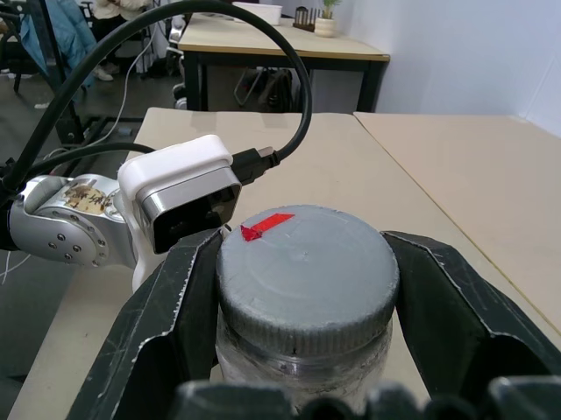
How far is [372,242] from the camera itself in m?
0.09

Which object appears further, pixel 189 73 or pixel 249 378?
pixel 189 73

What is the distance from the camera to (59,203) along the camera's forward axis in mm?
215

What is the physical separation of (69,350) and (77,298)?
42mm

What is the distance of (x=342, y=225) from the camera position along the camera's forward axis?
0.10 metres

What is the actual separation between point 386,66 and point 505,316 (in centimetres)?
132.1

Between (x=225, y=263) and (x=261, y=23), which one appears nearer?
(x=225, y=263)

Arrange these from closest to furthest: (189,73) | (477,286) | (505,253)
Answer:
(477,286)
(505,253)
(189,73)

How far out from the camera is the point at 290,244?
9.1 centimetres

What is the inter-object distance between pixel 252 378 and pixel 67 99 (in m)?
0.13

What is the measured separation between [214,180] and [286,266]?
6.4cm

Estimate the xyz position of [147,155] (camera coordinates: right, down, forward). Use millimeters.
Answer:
(-50, -21, 135)

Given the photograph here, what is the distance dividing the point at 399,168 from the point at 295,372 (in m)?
0.47

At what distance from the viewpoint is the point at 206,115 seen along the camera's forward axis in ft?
2.03

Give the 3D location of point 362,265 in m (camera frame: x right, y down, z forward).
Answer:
(0.021, 0.014, 0.085)

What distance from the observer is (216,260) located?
9.1cm

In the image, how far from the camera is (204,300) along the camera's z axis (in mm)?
78

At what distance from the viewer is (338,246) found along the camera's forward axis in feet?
0.30

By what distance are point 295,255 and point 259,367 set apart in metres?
0.03

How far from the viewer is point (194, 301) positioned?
0.07 m

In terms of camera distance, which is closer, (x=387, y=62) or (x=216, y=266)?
(x=216, y=266)

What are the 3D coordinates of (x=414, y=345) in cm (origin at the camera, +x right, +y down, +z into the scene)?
(3.4, 3.3, 8.4)

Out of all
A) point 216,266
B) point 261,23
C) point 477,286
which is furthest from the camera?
point 261,23
